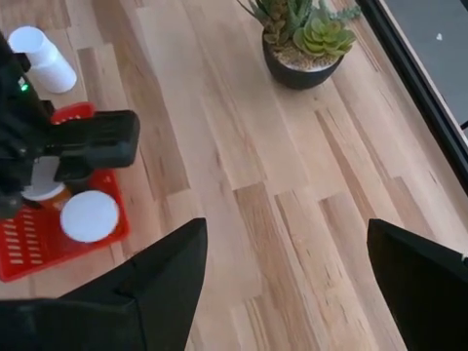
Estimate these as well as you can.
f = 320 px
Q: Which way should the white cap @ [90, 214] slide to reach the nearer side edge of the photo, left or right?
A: left
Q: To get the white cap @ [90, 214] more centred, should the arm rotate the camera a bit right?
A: no
